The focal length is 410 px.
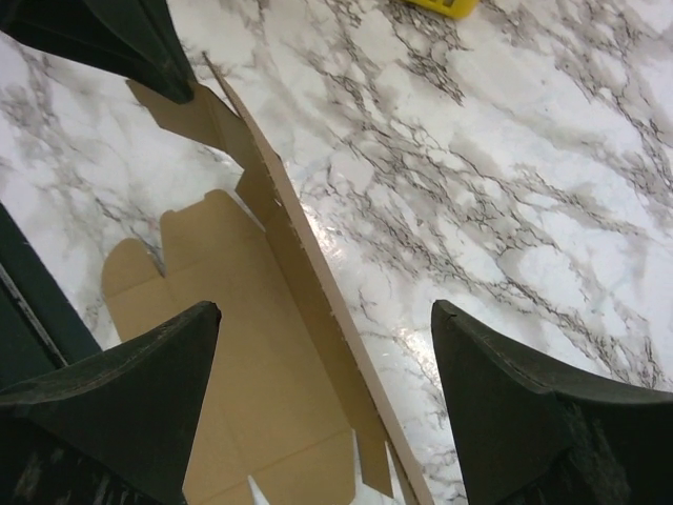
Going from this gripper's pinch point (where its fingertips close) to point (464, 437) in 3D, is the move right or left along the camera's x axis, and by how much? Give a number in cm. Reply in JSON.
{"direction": "right", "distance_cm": 3.9}

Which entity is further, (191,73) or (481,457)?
(191,73)

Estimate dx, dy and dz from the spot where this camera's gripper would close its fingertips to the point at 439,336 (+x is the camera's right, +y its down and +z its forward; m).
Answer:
(0.039, 0.007, -0.014)

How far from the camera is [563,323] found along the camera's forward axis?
1.129 ft

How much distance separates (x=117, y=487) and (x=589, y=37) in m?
0.488

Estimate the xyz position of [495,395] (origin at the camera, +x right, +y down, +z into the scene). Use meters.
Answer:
(0.033, 0.029, 0.086)

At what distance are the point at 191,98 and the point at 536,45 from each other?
33.5 centimetres

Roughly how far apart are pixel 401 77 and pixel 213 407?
329 millimetres

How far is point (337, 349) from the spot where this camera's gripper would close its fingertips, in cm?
17.4

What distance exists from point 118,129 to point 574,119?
413 mm

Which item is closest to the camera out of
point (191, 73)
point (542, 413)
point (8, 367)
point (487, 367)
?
point (542, 413)

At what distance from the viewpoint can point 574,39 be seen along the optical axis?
38.7 cm

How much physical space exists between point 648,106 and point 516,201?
0.160 metres

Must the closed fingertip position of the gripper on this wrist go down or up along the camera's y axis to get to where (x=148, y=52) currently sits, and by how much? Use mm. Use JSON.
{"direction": "up", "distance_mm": 105}

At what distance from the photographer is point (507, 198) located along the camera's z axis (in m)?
0.361

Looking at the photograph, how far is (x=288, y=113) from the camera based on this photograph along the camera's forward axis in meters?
0.370

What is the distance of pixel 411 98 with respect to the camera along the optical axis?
375 mm

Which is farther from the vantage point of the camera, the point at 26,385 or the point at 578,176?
the point at 578,176

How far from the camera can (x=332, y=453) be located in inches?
12.73

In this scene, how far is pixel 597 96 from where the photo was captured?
1.241 feet

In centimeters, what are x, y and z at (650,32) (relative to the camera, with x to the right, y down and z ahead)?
(29.7, -21.2, 39.0)

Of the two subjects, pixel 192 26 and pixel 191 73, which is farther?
pixel 192 26

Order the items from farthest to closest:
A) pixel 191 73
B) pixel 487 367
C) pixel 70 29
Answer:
1. pixel 191 73
2. pixel 70 29
3. pixel 487 367

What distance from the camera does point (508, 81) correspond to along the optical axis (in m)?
0.379

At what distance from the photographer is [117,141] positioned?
364mm

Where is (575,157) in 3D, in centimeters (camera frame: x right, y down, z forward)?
(21.3, -8.8, 36.8)

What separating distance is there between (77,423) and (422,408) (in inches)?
11.83
